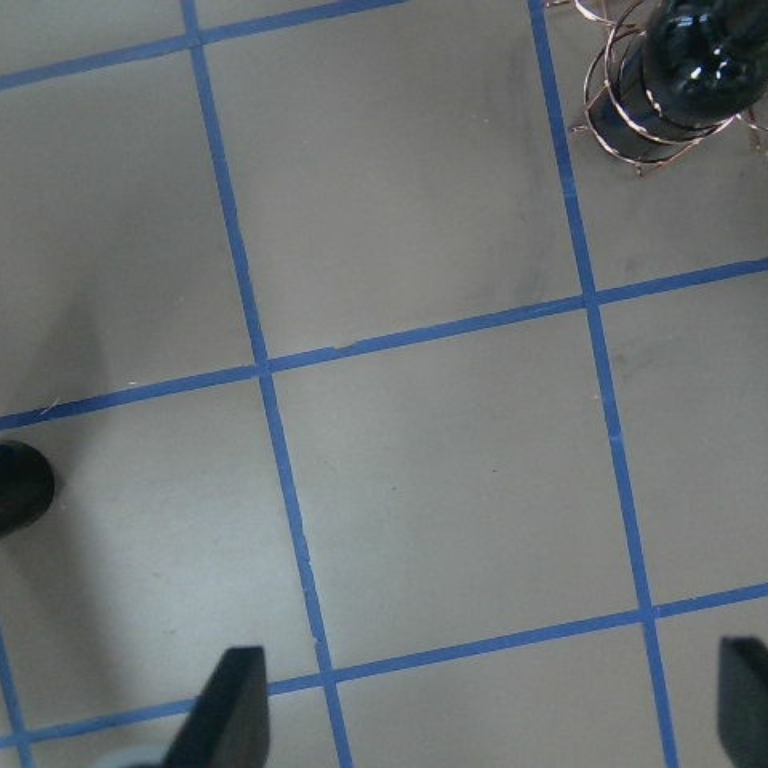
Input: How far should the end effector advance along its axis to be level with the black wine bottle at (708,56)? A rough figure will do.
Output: 21 cm
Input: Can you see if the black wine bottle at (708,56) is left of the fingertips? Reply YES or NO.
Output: NO
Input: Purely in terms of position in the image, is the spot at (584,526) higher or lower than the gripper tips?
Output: higher
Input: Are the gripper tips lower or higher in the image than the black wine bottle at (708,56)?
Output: lower
